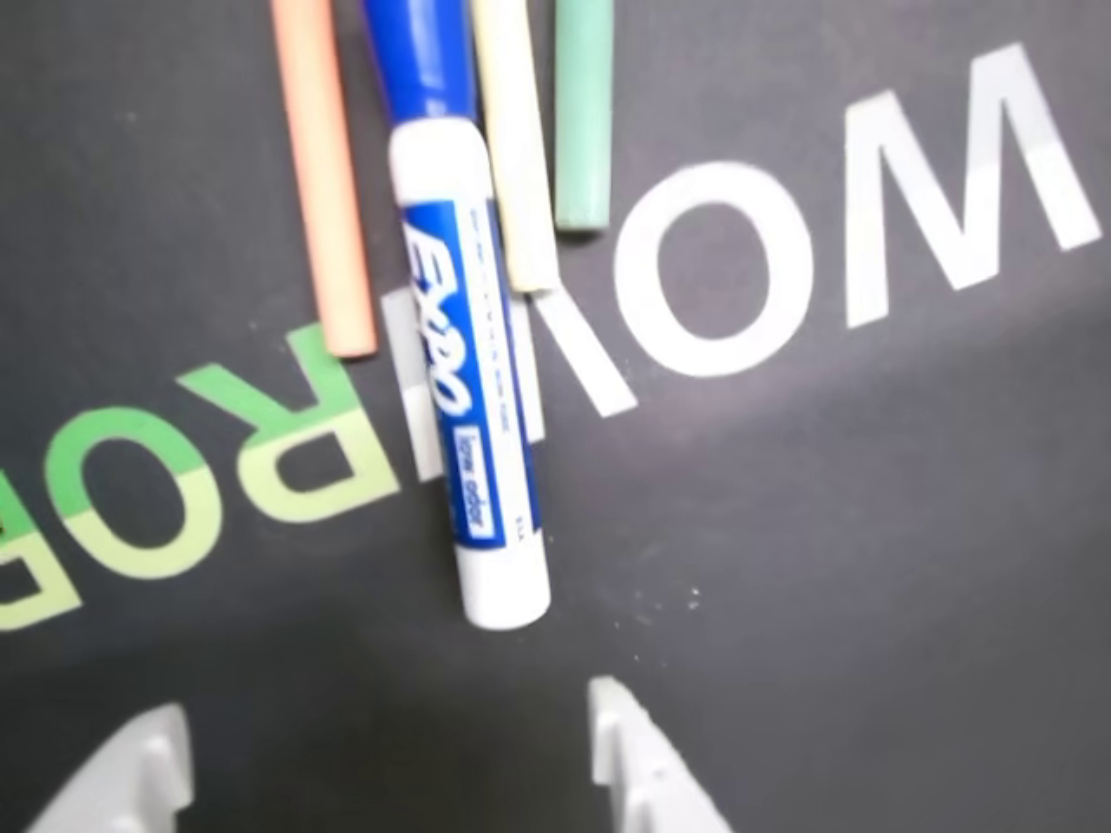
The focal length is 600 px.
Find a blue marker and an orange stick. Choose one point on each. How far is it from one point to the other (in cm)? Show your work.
Blue marker: at (419, 35), depth: about 9.4 cm
Orange stick: at (315, 82), depth: about 10.3 cm
Offset across the image: about 2.0 cm
Depth offset = 10.3 - 9.4 = 0.9 cm
Total distance = sqrt(offset across the image^2 + depth offset^2) = sqrt(2.0^2 + 0.9^2) = 2.2 cm
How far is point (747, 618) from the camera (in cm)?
14.1
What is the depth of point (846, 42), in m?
0.108
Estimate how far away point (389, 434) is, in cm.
13.0
